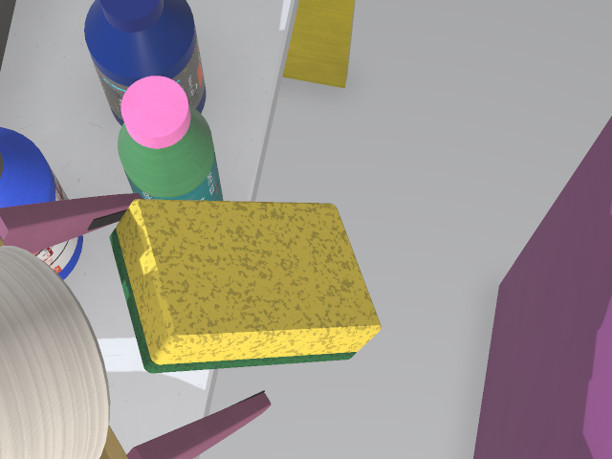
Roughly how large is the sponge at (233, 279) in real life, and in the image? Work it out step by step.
Real span ≈ 9.8 cm
Edge pixels: (123, 287), (359, 271)
Span in the image = √((359 − 123)² + (287 − 271)²) = 237 px
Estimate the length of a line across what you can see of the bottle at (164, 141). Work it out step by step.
Real span ≈ 4.5 cm
Edge pixels: (117, 150), (211, 133)
Span in the image = √((211 − 117)² + (150 − 133)²) = 96 px
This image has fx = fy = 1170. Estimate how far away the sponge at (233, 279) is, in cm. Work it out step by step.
Distance = focal length × real span ÷ span in the image = 1170 × 9.8 ÷ 237 = 48.4 cm
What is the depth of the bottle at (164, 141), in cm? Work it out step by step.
Distance = focal length × real span ÷ span in the image = 1170 × 4.5 ÷ 96 = 54.8 cm
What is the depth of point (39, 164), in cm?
56.7
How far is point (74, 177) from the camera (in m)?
0.67
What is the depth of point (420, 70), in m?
1.51
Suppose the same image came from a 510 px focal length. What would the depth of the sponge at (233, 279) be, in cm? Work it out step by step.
Distance = focal length × real span ÷ span in the image = 510 × 9.8 ÷ 237 = 21.1 cm
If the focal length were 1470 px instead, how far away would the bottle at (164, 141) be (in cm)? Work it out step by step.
Distance = focal length × real span ÷ span in the image = 1470 × 4.5 ÷ 96 = 68.9 cm
